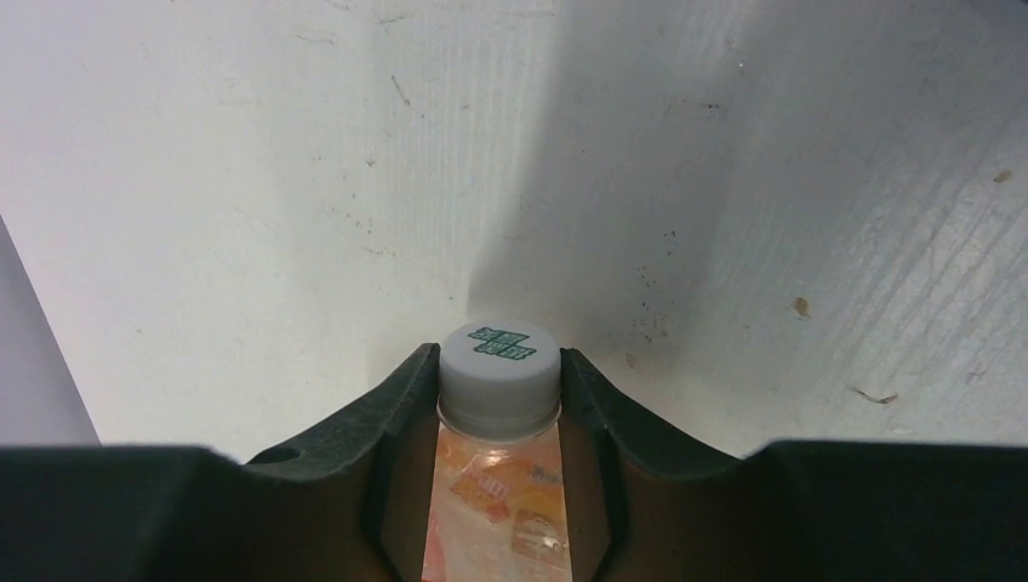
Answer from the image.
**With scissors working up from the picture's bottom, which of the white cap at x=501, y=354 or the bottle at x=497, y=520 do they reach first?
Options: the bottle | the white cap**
the bottle

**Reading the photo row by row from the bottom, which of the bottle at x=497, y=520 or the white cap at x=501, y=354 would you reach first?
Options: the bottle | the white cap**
the bottle

